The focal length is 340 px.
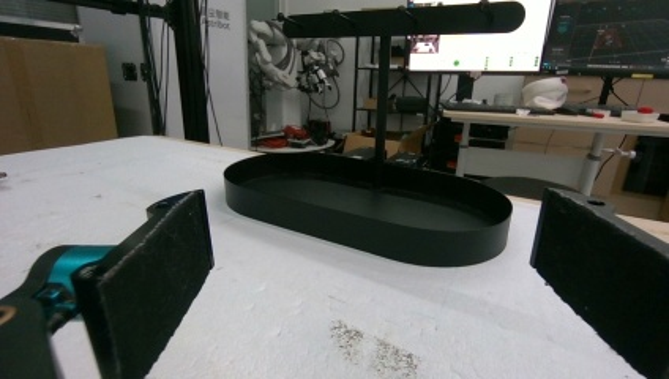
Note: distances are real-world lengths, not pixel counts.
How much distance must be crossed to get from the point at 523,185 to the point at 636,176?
1.53m

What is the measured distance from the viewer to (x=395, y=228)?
253mm

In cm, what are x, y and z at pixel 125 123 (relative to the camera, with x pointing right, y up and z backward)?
(-138.2, 43.0, -225.5)

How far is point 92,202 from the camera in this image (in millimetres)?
356

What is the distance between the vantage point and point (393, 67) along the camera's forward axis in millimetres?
3144

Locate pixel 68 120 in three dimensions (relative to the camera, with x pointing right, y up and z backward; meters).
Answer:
(-1.263, 0.324, -1.617)

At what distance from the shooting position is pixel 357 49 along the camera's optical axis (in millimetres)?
3364

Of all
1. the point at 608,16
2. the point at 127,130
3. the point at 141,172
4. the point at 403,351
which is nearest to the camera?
the point at 403,351

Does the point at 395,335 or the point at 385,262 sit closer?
the point at 395,335

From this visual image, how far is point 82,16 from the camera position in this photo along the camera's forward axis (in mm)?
2087

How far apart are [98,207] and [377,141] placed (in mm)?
301

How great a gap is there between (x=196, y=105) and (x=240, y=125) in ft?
4.16

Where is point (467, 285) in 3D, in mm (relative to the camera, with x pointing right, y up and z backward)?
(90, -65, -232)

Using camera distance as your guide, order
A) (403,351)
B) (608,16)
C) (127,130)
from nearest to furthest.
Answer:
(403,351), (608,16), (127,130)

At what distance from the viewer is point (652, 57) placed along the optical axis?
4.497ft

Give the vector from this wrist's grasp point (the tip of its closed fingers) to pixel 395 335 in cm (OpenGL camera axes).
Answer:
(2.4, -7.3, -7.3)

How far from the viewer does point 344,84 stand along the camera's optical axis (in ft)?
11.63

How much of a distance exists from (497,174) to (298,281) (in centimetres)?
179.3

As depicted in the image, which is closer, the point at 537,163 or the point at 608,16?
the point at 608,16

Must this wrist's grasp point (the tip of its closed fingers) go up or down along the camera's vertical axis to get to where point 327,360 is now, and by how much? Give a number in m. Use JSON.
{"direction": "down", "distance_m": 0.078}

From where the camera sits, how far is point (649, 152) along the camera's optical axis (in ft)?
6.49

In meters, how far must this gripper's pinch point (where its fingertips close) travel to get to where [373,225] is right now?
0.15

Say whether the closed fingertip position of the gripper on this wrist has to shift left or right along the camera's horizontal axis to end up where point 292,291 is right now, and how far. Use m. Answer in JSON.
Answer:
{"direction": "left", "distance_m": 0.036}

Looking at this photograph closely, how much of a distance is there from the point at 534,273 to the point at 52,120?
1990 millimetres

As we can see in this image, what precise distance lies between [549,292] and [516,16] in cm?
21.7

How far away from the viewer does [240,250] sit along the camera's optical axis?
26.9 cm
